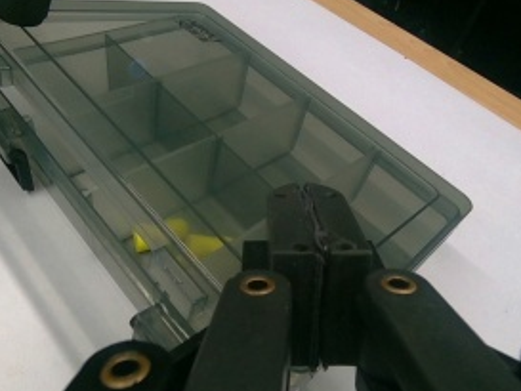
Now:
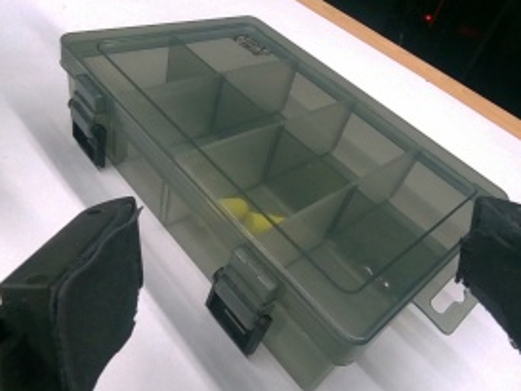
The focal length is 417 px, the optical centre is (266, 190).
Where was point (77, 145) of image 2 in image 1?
[4, 167]
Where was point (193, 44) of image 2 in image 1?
[129, 44]
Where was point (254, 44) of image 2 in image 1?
[203, 32]
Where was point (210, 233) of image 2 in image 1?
[127, 275]
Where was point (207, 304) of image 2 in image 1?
hidden
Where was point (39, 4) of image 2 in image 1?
out of view
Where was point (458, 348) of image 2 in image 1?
hidden
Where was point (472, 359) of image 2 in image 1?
hidden
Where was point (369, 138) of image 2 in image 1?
[326, 138]
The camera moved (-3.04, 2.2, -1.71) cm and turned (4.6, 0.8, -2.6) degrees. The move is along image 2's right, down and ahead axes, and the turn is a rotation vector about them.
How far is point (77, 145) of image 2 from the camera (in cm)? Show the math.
Same point in image 1: (4, 167)
Lens distortion: small
Corrected for the turn = (4, 167) rotated by (-4.6, -0.8, 2.6) degrees = (-3, 188)
Shift in x = -3 - 77 = -80 px
Pixels from centre = -3 - 266 = -269 px
Depth = (focal length × move right - pixels from centre × move ahead) / shift = (417 × (-3.04) - (-269) × (-1.71)) / (-80) = (-1267.68 - 459.99) / (-80) = -1727.67 / (-80) = 21.6 cm
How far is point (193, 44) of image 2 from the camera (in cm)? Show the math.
Same point in image 1: (129, 44)
Lens distortion: small
Corrected for the turn = (129, 44) rotated by (-4.6, -0.8, 2.6) degrees = (132, 74)
Shift in x = 132 - 193 = -61 px
Pixels from centre = 132 - 266 = -134 px
Depth = (focal length × move right - pixels from centre × move ahead) / shift = (417 × (-3.04) - (-134) × (-1.71)) / (-61) = (-1267.68 - 229.14) / (-61) = -1496.82 / (-61) = 24.5 cm
